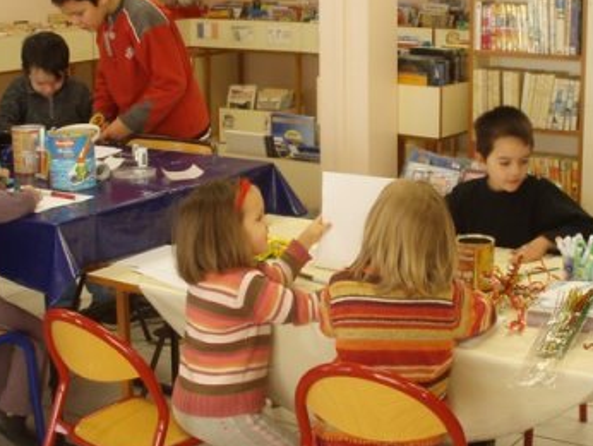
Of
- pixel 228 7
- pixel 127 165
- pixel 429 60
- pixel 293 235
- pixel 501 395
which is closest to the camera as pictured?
pixel 501 395

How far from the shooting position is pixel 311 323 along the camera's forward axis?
2787 millimetres

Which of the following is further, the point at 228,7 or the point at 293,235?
the point at 228,7

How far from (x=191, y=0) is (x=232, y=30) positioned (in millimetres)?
1142

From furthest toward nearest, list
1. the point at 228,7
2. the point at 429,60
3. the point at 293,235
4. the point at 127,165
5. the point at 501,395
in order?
the point at 228,7 → the point at 429,60 → the point at 127,165 → the point at 293,235 → the point at 501,395

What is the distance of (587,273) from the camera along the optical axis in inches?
115

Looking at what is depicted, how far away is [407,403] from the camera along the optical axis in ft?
7.66

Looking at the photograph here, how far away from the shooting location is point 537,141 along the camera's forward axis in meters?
6.10

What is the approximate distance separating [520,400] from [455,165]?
2027 mm

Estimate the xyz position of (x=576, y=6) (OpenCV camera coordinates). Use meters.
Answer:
(1.38, -1.07, 5.61)

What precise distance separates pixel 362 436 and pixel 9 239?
1.52 metres

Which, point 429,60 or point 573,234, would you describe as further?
point 429,60

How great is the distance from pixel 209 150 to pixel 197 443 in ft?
5.87

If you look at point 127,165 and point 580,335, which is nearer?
point 580,335

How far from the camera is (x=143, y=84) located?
459cm

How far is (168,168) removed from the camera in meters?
4.05

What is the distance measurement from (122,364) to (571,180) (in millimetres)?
3726

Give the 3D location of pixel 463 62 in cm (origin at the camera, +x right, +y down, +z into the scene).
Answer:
(88, -85, 606)

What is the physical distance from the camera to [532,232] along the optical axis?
3595 millimetres

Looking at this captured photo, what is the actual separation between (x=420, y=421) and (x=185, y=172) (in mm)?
1810

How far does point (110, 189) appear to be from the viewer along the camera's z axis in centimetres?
377

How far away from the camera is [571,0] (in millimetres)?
5614

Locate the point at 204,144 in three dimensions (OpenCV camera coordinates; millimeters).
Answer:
(-352, -301, 4493)
